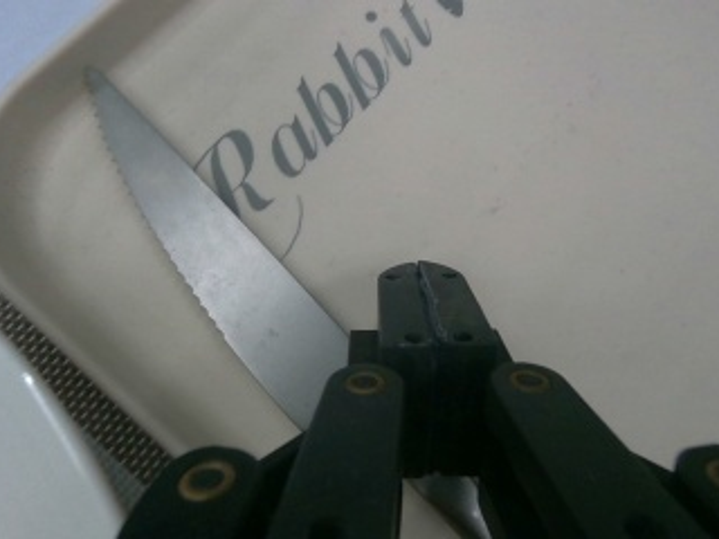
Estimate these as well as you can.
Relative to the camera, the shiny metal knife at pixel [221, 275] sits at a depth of 4.5 inches.
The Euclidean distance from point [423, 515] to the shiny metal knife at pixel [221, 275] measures 2.6 inches.
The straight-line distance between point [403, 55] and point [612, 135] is 2.3 inches.
